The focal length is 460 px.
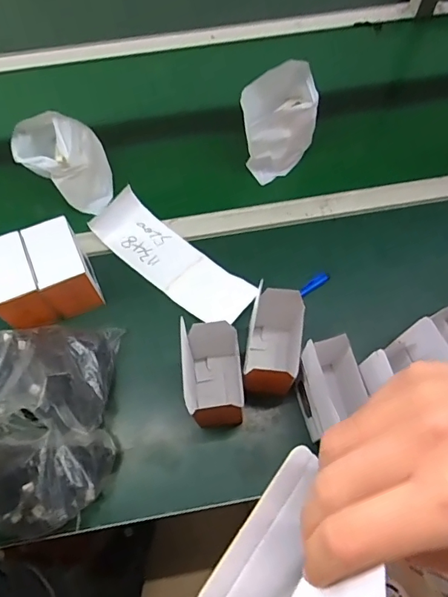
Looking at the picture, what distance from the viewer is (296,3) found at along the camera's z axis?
109.2 cm

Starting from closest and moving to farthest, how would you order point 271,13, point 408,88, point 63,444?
point 63,444 → point 408,88 → point 271,13

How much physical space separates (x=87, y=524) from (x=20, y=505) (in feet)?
0.291

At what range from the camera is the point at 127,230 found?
747mm

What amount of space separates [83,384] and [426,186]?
2.052 ft

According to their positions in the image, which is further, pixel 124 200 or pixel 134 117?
pixel 134 117

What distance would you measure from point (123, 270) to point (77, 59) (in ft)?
1.819

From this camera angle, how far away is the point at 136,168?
1.202 metres

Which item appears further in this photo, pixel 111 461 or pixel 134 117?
pixel 134 117

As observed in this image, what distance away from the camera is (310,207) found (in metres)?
0.764

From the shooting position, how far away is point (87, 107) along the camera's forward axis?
1.101 m

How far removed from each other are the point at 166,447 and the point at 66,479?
0.440ft

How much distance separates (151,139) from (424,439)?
1.136 meters

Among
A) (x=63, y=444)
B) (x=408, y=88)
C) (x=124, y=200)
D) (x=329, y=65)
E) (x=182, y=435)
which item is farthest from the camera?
(x=329, y=65)

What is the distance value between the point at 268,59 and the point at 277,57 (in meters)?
0.020

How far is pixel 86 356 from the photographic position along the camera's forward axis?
61.7 cm

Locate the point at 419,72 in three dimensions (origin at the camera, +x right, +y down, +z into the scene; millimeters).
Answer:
(367, -422, 864)

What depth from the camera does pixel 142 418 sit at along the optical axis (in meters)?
0.664

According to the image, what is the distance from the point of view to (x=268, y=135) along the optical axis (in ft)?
2.368

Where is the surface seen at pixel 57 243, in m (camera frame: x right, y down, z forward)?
(-0.223, -0.074, 0.619)

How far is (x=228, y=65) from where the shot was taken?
103.0 centimetres

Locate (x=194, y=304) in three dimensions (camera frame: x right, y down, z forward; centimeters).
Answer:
(-4.5, 1.0, 70.4)

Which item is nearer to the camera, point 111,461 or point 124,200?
point 111,461
